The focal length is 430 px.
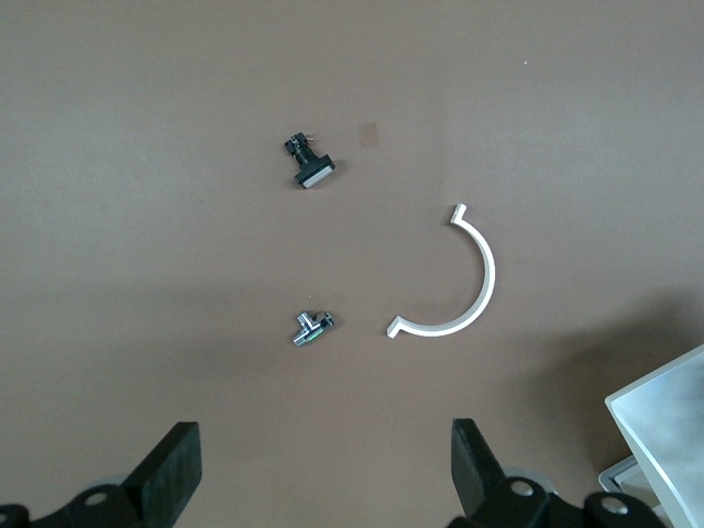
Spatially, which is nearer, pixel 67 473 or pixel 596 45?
pixel 596 45

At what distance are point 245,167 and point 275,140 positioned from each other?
0.171ft

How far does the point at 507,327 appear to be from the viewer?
57.1 centimetres

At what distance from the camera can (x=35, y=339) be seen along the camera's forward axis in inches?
23.03

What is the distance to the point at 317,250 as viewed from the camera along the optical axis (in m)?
0.56

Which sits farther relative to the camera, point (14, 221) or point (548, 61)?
point (14, 221)

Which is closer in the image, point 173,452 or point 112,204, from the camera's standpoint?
point 173,452

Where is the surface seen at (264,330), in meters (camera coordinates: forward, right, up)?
(0.577, -0.123, -0.084)

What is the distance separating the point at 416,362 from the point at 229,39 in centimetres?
48.2

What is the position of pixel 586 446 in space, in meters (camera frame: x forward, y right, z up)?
(0.591, 0.324, -0.248)

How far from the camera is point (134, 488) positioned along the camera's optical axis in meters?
0.11

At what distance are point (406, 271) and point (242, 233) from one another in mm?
221

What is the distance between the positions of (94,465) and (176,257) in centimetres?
33.0

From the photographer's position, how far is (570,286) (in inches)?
22.13

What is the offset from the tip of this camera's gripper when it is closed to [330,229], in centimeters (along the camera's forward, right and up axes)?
(39.4, -2.2, 11.4)

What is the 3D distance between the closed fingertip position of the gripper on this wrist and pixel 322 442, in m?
0.47

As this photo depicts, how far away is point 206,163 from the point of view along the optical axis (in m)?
0.55

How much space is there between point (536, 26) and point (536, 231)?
0.25m

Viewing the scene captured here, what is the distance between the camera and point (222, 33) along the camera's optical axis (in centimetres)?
52.9

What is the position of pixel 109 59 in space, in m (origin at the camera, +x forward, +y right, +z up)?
(0.536, -0.312, 0.265)

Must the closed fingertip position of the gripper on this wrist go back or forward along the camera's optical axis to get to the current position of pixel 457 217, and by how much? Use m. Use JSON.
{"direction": "forward", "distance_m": 0.372}

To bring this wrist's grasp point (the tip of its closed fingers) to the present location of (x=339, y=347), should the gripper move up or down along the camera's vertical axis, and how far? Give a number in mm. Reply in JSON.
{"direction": "down", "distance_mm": 44}

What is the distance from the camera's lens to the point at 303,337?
562 mm

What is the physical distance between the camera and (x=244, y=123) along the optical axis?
54.3 cm

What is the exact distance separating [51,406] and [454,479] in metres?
0.66

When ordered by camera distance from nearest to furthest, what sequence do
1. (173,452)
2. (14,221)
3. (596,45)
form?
1. (173,452)
2. (596,45)
3. (14,221)

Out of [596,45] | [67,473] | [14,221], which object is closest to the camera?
[596,45]
